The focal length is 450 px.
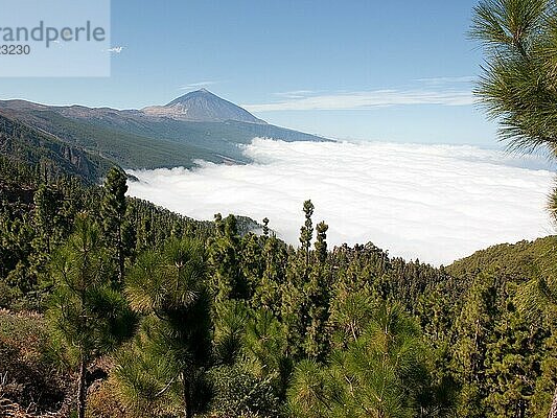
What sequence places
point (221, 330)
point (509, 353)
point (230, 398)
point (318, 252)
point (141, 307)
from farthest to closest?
point (318, 252) → point (509, 353) → point (230, 398) → point (221, 330) → point (141, 307)

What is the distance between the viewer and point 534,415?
14.1 meters

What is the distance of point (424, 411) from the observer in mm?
5886

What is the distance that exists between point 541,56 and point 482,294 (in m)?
18.1

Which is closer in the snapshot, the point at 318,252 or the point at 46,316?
the point at 46,316

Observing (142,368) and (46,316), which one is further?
(46,316)

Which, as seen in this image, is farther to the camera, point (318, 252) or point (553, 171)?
point (318, 252)

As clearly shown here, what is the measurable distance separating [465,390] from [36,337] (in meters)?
12.5

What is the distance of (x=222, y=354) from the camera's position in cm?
627

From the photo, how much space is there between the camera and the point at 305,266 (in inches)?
1157

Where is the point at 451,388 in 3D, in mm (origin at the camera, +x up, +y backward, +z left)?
(-2469, -6243, -2386)

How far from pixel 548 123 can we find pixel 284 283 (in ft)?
85.4

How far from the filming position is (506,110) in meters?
4.87

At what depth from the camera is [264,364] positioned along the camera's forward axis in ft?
28.1

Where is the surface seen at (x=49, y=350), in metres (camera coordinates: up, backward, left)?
(-2.30, -7.18, 3.72)

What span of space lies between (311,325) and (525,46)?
1832 centimetres

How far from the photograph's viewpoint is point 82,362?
668cm

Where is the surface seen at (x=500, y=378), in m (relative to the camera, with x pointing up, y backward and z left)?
(-6.54, -17.50, -8.52)

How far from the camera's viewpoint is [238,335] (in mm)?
6463

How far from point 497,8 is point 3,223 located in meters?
45.4

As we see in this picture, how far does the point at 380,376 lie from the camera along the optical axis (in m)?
4.86

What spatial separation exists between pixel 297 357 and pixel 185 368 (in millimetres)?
16527

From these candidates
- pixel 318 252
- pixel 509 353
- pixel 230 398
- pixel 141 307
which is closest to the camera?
pixel 141 307
